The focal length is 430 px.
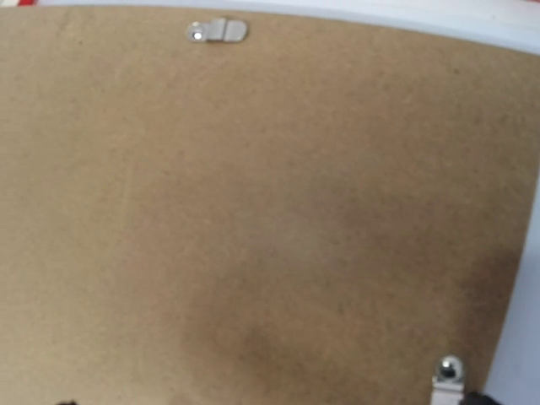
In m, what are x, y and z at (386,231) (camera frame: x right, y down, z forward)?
(0.035, 0.008, 0.124)

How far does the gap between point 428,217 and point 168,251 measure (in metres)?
0.085

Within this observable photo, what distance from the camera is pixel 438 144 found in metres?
0.123

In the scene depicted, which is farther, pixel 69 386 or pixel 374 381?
pixel 69 386

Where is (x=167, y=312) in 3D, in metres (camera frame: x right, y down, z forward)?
(-0.033, 0.037, 0.140)

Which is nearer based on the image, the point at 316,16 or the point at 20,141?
the point at 316,16

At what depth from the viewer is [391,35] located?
133 millimetres

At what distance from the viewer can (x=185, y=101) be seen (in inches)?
6.03

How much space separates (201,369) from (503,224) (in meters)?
0.102

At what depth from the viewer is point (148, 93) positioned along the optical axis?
0.522ft

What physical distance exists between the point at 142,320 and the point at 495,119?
0.132m

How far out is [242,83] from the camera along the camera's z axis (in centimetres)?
14.7

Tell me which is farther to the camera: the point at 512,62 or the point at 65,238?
the point at 65,238

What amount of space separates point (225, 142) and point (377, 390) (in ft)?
0.302

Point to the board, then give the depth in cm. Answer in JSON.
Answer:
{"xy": [253, 210], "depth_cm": 13.8}

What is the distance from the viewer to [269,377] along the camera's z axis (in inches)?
4.95

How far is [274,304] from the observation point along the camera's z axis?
13.0cm

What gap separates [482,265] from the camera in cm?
11.3
